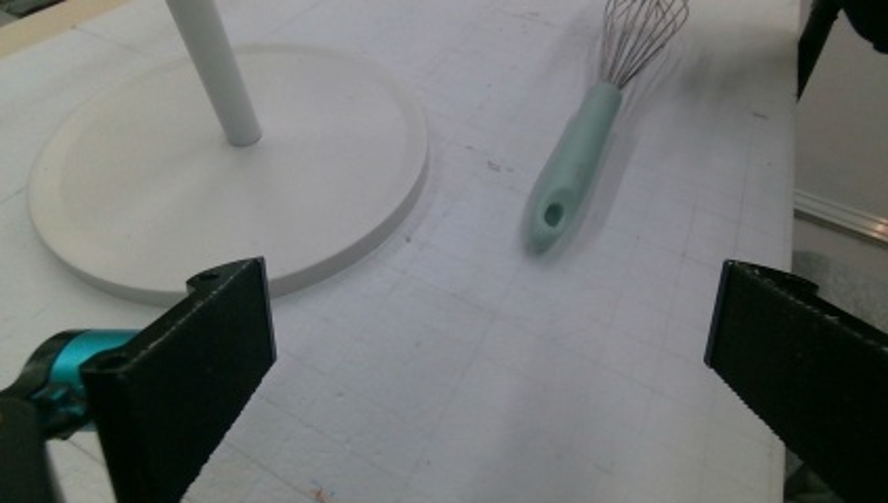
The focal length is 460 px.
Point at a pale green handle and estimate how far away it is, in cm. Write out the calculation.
Location: (574, 160)
Endpoints: (551, 154), (593, 177)
Size in pixels = sqrt((593 - 551)**2 + (177 - 154)**2) = 48 px
Physical size ~ 2.6 cm
Depth = focal length * physical size / size in pixels = 460 * 2.6 / 48 = 24.9 cm
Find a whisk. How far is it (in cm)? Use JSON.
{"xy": [637, 34], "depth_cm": 37.7}
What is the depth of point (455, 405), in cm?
18.0
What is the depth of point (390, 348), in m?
0.193
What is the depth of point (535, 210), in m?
0.224
